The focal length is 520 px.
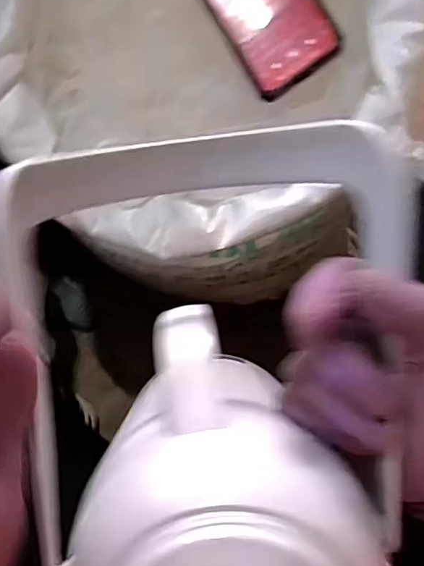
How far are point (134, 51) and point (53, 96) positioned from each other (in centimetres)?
8.9

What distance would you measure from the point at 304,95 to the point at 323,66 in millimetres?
28

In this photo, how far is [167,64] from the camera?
1.778ft

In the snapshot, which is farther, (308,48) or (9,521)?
(308,48)

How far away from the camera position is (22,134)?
1.617ft

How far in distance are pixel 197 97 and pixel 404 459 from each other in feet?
1.345

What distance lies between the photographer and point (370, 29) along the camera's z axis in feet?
1.676

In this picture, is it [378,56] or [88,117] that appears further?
[88,117]

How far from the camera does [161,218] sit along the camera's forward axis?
500 mm

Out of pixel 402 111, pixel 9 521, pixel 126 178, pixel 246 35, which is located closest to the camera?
pixel 9 521

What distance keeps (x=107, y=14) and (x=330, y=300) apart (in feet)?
1.460

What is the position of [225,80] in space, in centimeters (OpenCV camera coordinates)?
(0.8, -18.2, 54.1)

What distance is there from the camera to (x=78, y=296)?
0.913 metres

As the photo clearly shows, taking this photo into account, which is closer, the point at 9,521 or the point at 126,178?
the point at 9,521

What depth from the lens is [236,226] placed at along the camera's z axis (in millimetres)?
480

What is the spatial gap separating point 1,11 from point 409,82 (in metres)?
0.346

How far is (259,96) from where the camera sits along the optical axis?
0.527m

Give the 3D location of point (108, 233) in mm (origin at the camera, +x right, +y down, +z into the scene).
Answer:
(-101, -42, 501)

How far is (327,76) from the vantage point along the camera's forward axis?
52.8 cm

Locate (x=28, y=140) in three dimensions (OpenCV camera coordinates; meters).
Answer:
(-0.171, -0.125, 0.495)

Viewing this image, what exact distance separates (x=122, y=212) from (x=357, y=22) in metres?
0.259

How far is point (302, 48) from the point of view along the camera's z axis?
520 mm

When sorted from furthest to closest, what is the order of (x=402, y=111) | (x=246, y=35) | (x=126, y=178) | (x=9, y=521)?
(x=246, y=35)
(x=402, y=111)
(x=126, y=178)
(x=9, y=521)
